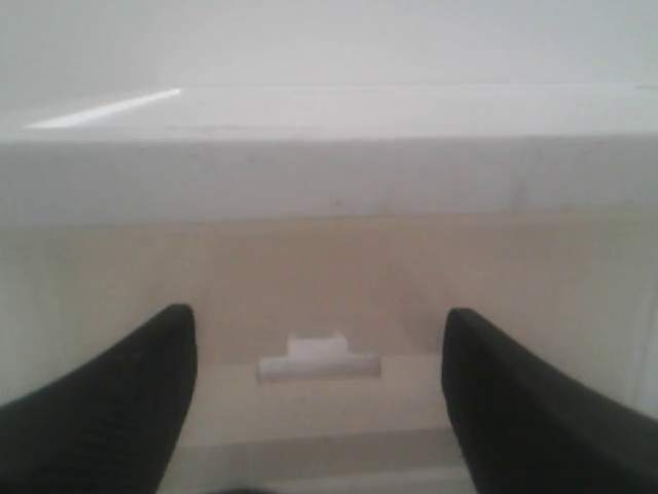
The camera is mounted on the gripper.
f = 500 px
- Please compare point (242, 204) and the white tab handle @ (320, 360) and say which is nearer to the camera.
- That would be point (242, 204).
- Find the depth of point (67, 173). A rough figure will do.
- I'd say 9cm.
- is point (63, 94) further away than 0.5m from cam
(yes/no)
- no
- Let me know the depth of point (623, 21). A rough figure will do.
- Approximately 34cm.
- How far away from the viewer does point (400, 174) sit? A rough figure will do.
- Its depth is about 10cm.
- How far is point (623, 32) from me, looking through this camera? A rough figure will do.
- Depth: 34cm.
